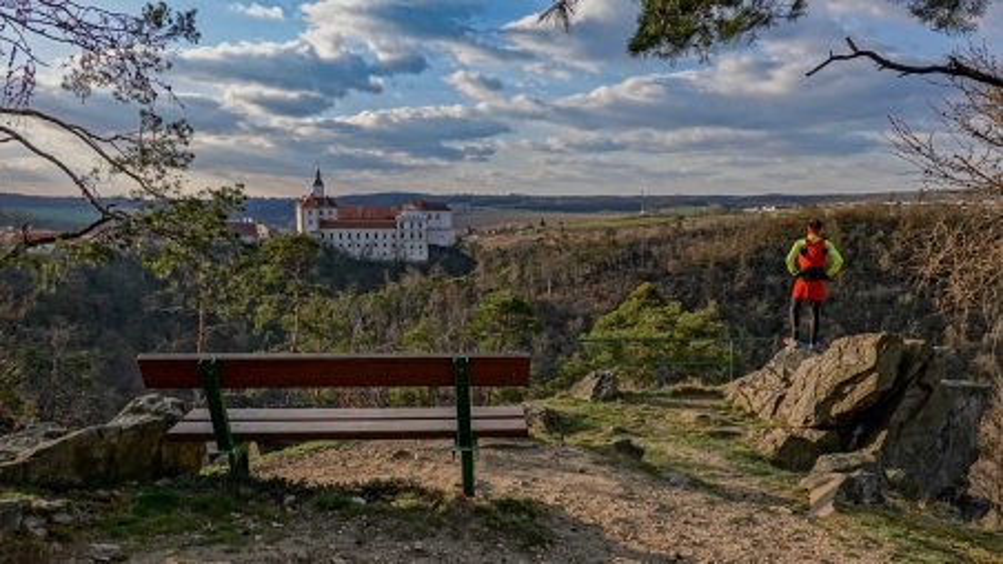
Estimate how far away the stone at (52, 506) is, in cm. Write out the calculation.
Opposite edges: (29, 506), (69, 506)
Physical span ≈ 19.6 cm
Apparent span = 69 - 29 = 40 px
Focal length ≈ 870 px
Distance = focal length × physical span / apparent span = 870 × 19.6 / 40 = 426.3 cm
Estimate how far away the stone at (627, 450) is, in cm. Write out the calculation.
Opposite edges: (612, 441), (644, 453)
Physical span ≈ 30.9 cm
Apparent span = √((644 - 612)² + (453 - 441)²) = 34 px
Distance = focal length × physical span / apparent span = 870 × 30.9 / 34 = 790.7 cm
